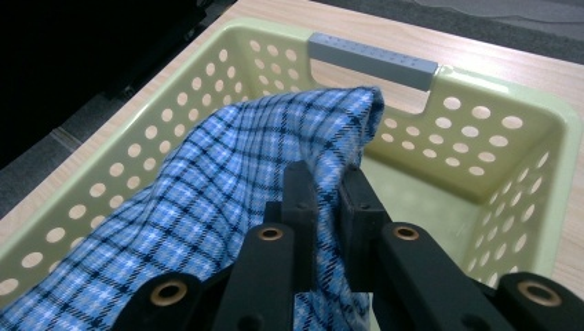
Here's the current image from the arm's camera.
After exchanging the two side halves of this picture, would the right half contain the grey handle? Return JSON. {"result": "no"}
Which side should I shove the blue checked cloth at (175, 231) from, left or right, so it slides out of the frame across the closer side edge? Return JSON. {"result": "right"}
